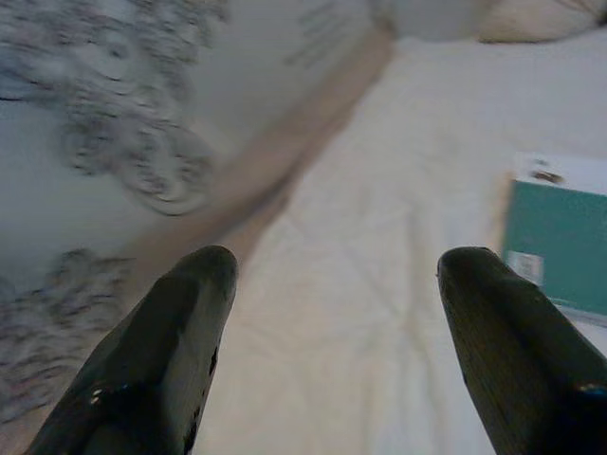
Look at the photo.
* **closer to camera (the spot at 259,386 vs the book):** the spot at 259,386
